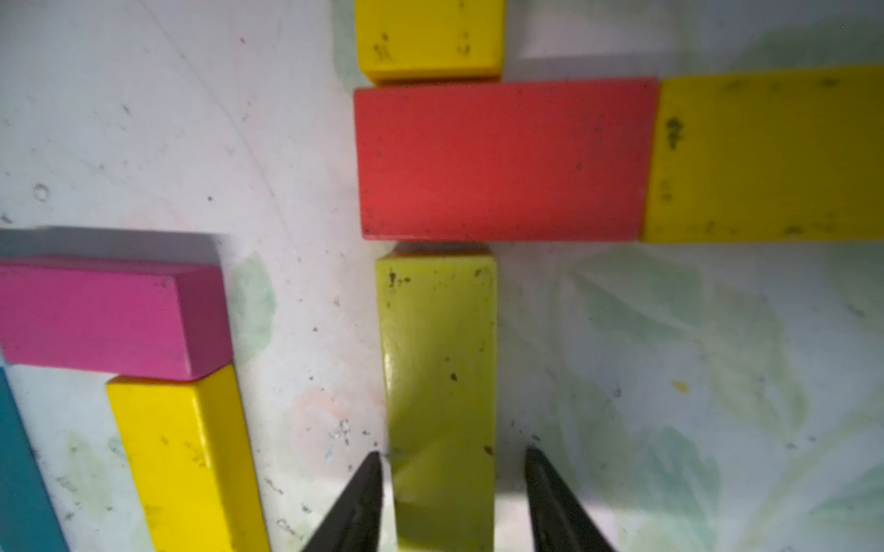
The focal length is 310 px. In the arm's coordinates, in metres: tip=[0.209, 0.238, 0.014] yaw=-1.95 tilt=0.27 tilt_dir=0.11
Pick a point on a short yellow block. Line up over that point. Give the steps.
Short yellow block: pixel (437, 294)
Spot straight below the gripper: (445, 460)
Gap right in the image ≈ 0.000 m
Gap up in the image ≈ 0.053 m
Image right, in the arm's axes = (cos(yaw), sin(yaw)) = (cos(-1.95), sin(-1.95)) = (-0.370, -0.929)
Image up, in the arm's axes = (-sin(yaw), cos(yaw)) = (0.929, -0.370)
Move = gap right × image right + gap up × image up = 0.000 × (-0.370, -0.929) + 0.053 × (0.929, -0.370) = (0.049, -0.020) m
Goal = tip + move = (0.209, 0.238) + (0.049, -0.020) = (0.258, 0.218) m
Distance to move = √(0.049² + (-0.020)²) = 0.053 m
Lined up before the move (within 0.02 m)? 0.053 ≥ 0.02, so no
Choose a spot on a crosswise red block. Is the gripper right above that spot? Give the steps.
Crosswise red block: pixel (514, 162)
Spot straight below the gripper: (445, 460)
Gap right in the image ≈ 0.016 m
Gap up in the image ≈ 0.079 m
Image right, in the arm's axes = (cos(yaw), sin(yaw)) = (cos(-1.95), sin(-1.95)) = (-0.370, -0.929)
Image up, in the arm's axes = (-sin(yaw), cos(yaw)) = (0.929, -0.370)
Move = gap right × image right + gap up × image up = 0.016 × (-0.370, -0.929) + 0.079 × (0.929, -0.370) = (0.067, -0.044) m
Goal = tip + move = (0.209, 0.238) + (0.067, -0.044) = (0.276, 0.194) m
Distance to move = √(0.067² + (-0.044)²) = 0.080 m
Lined up (within 0.02 m)? 0.080 ≥ 0.02, so no
